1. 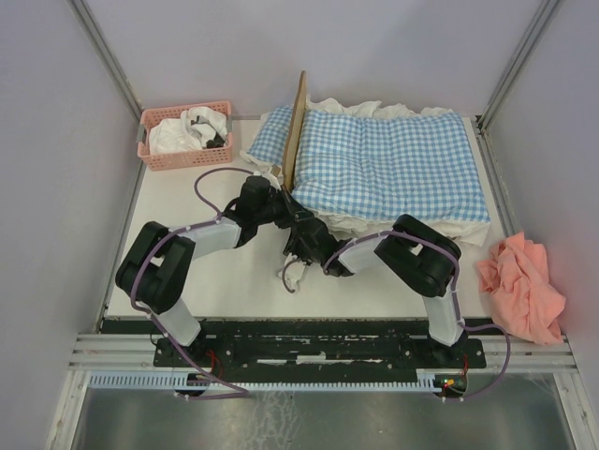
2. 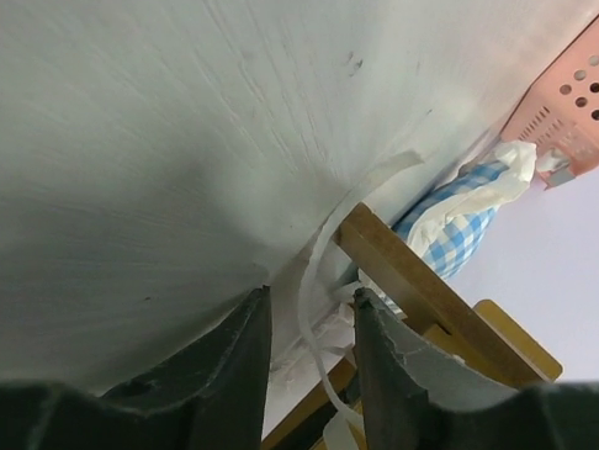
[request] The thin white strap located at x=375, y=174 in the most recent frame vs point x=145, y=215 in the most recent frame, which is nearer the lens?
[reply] point x=145, y=215 in the most recent frame
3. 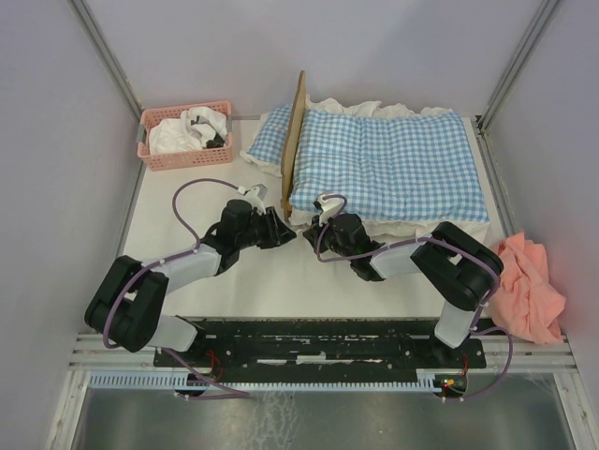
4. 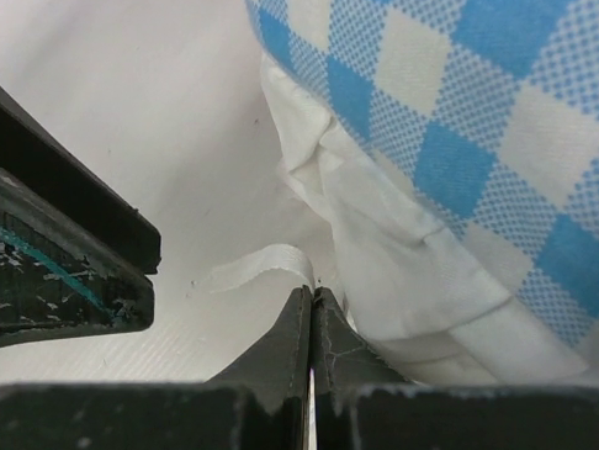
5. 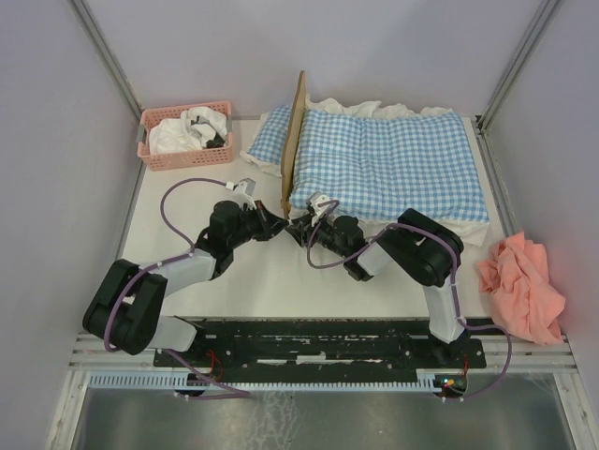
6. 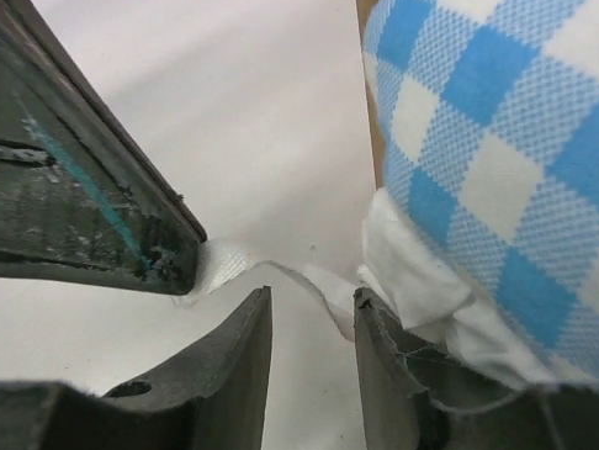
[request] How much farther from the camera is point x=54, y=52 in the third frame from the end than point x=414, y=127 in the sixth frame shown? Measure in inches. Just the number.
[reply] 8.5
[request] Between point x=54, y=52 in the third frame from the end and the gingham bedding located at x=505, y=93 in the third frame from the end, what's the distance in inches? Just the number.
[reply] 11.7
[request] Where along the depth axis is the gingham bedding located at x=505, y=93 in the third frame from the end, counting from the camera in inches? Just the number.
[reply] 2.0
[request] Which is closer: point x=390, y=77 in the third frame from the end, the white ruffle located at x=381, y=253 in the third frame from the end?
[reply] point x=390, y=77 in the third frame from the end
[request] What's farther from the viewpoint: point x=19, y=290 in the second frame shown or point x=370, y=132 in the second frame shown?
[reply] point x=370, y=132 in the second frame shown
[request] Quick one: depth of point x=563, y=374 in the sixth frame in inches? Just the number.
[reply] 2.1
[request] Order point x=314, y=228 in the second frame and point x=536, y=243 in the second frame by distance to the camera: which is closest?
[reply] point x=314, y=228 in the second frame
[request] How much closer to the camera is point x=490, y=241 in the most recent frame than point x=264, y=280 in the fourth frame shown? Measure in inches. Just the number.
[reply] 5.7
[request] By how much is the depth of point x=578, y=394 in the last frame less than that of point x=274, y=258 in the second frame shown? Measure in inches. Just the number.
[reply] 4.4
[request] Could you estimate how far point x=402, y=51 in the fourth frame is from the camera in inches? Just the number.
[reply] 2.4
